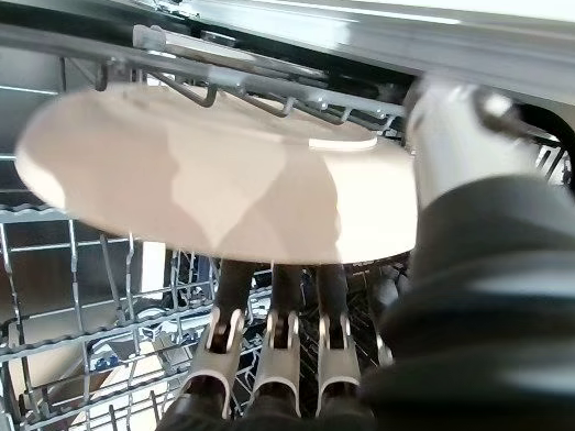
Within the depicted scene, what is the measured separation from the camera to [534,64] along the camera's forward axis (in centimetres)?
15.2

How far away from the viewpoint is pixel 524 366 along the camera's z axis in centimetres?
4.0

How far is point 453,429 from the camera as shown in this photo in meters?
0.042

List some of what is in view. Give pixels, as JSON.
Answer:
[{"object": "plate", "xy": [220, 184]}, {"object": "wire rack", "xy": [55, 333]}]

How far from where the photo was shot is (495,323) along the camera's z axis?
0.046 metres

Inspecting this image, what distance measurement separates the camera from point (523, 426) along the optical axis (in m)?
0.038

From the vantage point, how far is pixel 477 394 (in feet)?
0.136

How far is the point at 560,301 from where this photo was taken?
0.045 meters

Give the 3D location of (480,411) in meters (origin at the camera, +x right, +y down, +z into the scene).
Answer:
(0.025, 0.025, 0.041)

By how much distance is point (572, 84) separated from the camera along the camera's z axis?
5.60 inches
